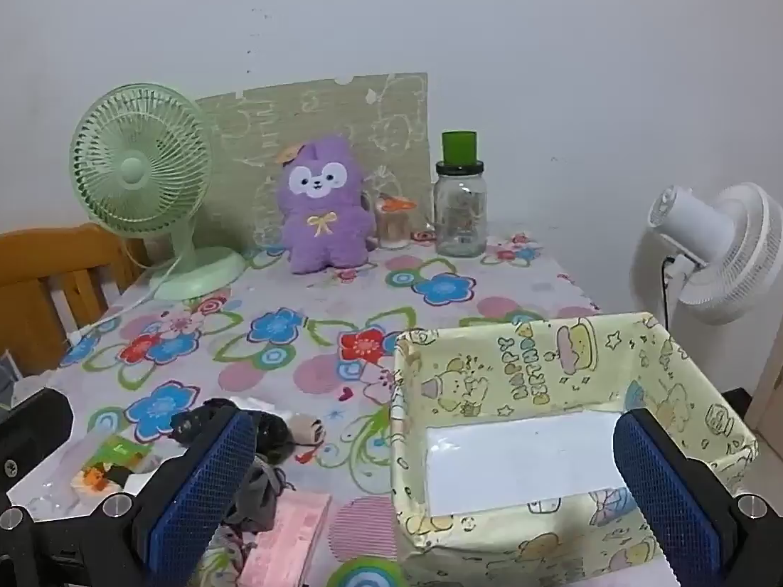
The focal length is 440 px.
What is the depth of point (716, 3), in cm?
65.2
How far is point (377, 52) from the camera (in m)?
0.652
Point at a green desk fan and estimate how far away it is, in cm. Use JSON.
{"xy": [142, 148], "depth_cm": 45.2}
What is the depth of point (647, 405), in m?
0.294
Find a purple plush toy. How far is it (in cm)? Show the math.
Pixel: (328, 225)
Edges: (279, 209), (361, 199)
Size in pixels = √((361 − 279)² + (209 − 199)²) = 83 px
Actual size ≈ 12.9 cm
Depth = focal length × actual size / size in pixels = 440 × 12.9 / 83 = 68.4 cm
